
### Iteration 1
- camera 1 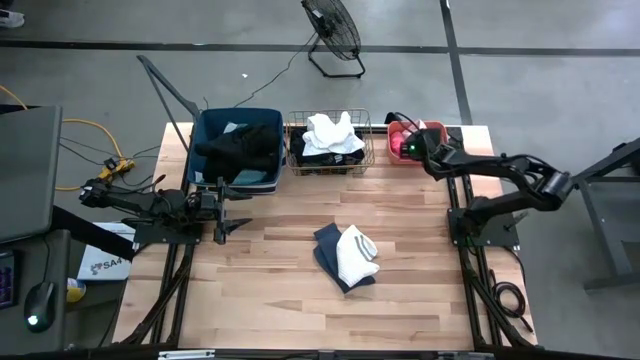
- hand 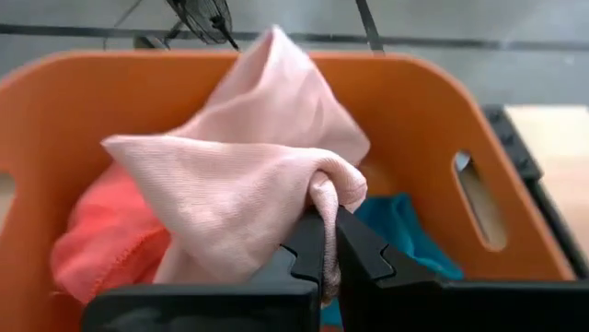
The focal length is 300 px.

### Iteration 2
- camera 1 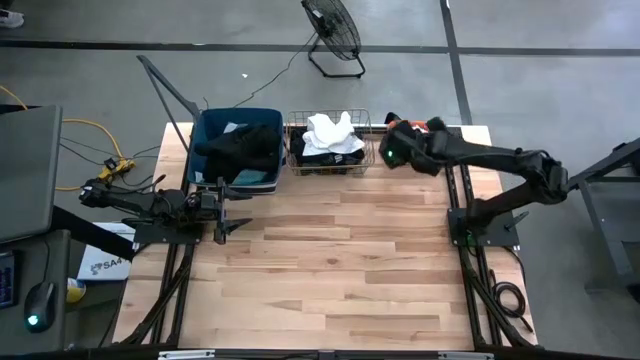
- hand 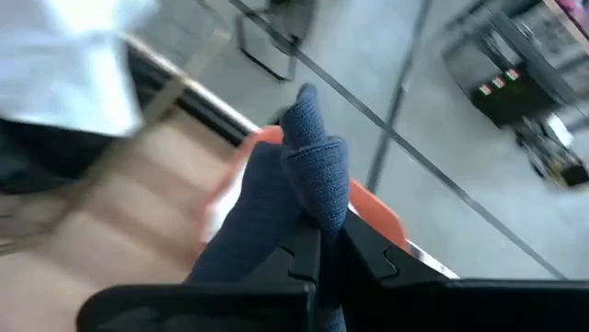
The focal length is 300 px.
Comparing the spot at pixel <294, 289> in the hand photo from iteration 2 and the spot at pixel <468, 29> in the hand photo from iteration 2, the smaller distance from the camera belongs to the spot at pixel <294, 289> in the hand photo from iteration 2.
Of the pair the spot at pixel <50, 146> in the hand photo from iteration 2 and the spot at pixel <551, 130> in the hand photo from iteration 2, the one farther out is the spot at pixel <551, 130> in the hand photo from iteration 2.
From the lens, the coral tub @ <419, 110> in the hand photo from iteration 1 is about 154 millimeters away.
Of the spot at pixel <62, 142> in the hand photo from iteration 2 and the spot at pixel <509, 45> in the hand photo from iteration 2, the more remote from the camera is the spot at pixel <509, 45> in the hand photo from iteration 2.
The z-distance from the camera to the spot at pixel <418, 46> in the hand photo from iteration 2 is 2665 millimeters.
